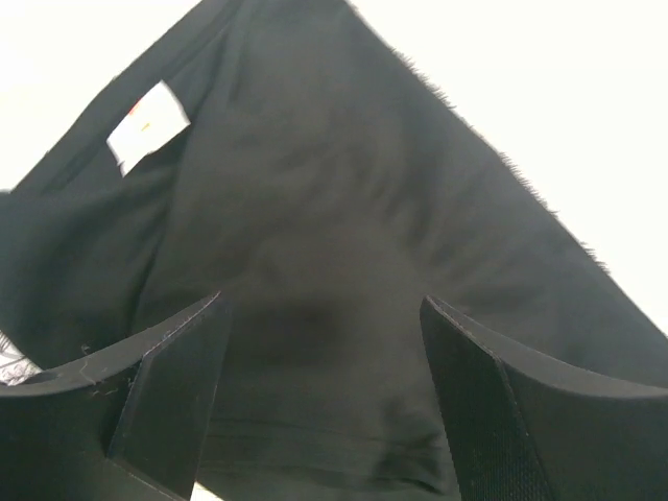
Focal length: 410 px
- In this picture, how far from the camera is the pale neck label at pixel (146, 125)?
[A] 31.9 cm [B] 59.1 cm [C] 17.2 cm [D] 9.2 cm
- [C] 17.2 cm
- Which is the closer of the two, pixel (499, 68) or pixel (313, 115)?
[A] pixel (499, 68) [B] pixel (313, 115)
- [B] pixel (313, 115)
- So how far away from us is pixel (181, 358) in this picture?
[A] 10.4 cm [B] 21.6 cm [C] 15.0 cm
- [A] 10.4 cm
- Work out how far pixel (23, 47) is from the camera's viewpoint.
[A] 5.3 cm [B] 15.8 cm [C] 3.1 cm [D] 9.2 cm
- [B] 15.8 cm
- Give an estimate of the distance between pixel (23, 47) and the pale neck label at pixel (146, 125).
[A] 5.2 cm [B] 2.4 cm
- [A] 5.2 cm
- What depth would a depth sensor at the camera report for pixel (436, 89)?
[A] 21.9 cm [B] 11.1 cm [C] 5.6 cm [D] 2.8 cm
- [A] 21.9 cm
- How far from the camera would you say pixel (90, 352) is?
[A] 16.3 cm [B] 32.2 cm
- [A] 16.3 cm
